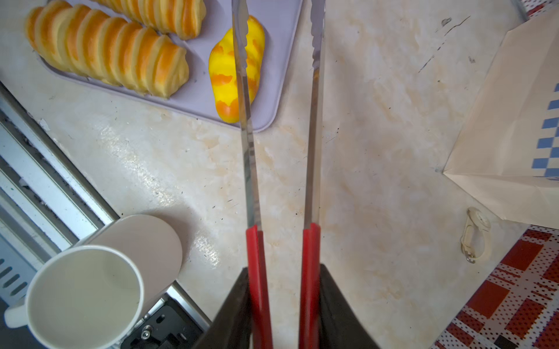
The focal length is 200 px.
[request] If you faced the camera, which of your ears, left or right, would be nearer to the yellow croissant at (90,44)?
[reply] Right
[request] Suppose someone pokes the paper bag at (503,160) so it slides left in the picture; does it go away from the centre or toward the centre of the frame?
[reply] Toward the centre
[request] Swinging the camera right or left would put the yellow croissant farther from the centre of view. Which is it?
[reply] Right
